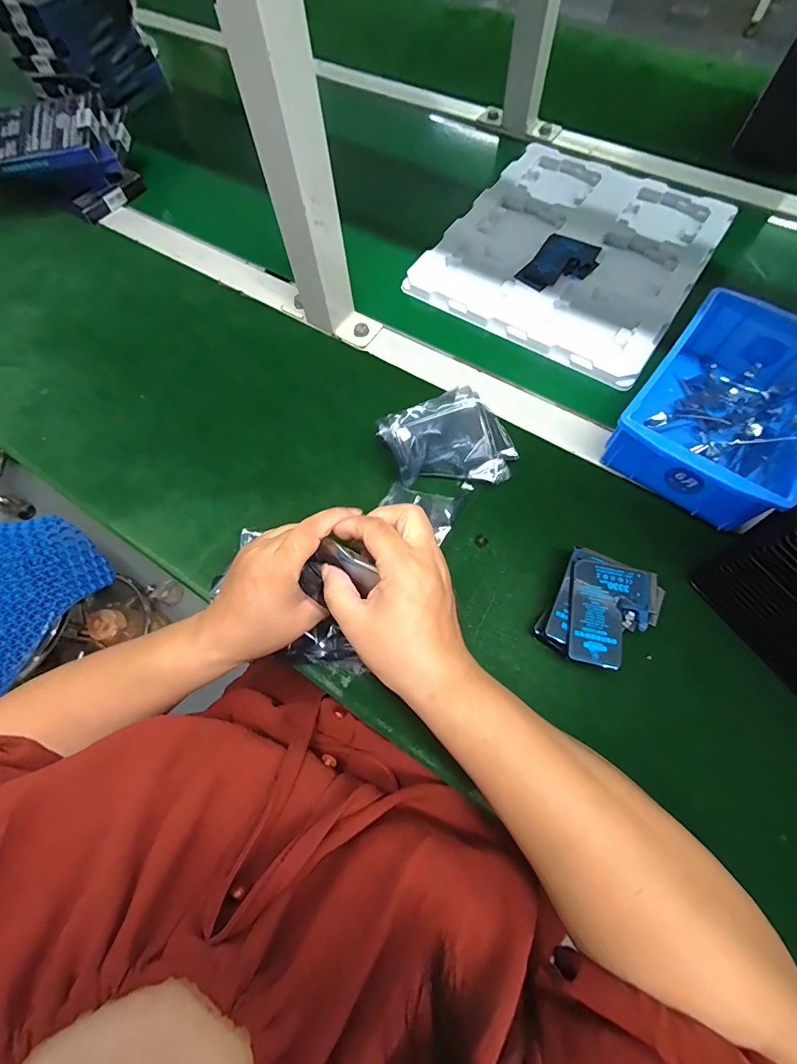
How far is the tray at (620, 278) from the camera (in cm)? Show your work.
Edge pixels: (454, 221), (673, 320)
Actual size ≈ 28.2 cm
Apparent size = √((673 - 454)² + (320 - 221)²) = 240 px
Focal length ≈ 410 px
Depth = focal length · actual size / apparent size = 410 · 28.2 / 240 = 48.2 cm
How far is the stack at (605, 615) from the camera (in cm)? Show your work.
Edge pixels: (625, 565), (576, 663)
Actual size ≈ 8.3 cm
Apparent size = √((625 - 576)² + (663 - 565)²) = 110 px
Depth = focal length · actual size / apparent size = 410 · 8.3 / 110 = 30.9 cm
